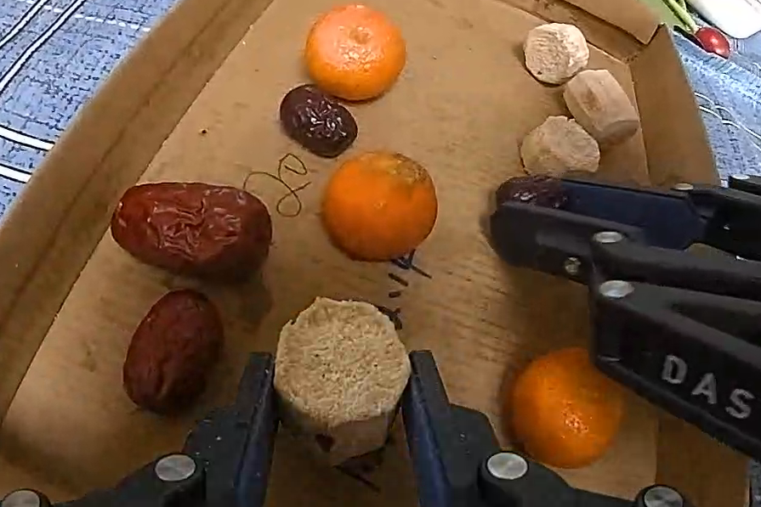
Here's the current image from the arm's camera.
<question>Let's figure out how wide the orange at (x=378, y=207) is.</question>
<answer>roughly 32 millimeters</answer>
